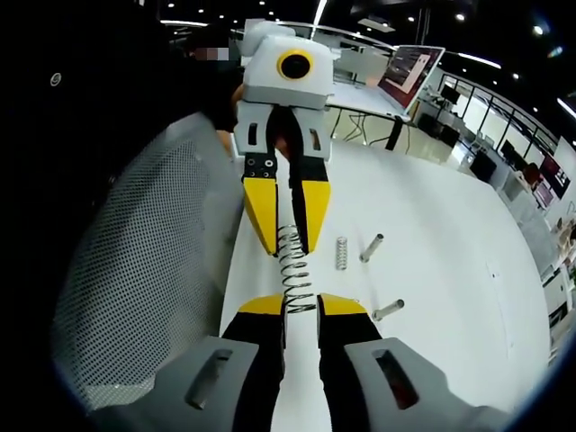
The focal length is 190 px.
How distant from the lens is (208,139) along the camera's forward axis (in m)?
0.258

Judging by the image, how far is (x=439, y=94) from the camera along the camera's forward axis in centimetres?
334.8

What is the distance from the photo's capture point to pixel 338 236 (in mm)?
306

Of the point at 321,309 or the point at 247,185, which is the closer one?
the point at 321,309

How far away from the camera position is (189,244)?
0.221 m

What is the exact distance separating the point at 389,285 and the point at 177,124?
0.375 m

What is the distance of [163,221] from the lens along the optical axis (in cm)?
18.0

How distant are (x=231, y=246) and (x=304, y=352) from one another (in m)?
0.199

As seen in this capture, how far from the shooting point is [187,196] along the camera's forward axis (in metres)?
0.225

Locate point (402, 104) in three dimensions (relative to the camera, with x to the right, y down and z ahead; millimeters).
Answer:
(292, -297, 398)

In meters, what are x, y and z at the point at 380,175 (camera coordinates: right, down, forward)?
(0.221, -0.101, 0.457)

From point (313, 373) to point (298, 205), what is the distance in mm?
189

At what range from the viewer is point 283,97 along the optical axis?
5.57 inches

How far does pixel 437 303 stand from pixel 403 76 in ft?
2.010

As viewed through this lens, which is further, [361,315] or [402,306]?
[402,306]

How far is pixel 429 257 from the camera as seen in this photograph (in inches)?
11.41

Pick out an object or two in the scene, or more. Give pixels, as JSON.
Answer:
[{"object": "spring", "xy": [292, 265]}]
